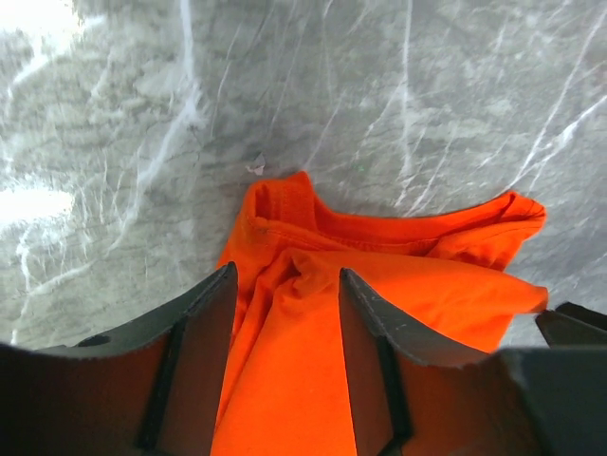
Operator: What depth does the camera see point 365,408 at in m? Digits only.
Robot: 0.088
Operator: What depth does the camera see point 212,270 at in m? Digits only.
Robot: 0.204
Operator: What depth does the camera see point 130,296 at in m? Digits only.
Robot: 0.192
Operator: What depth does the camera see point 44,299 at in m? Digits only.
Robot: 0.175
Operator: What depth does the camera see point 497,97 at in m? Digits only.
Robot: 0.228
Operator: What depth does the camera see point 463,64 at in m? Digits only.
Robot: 0.207
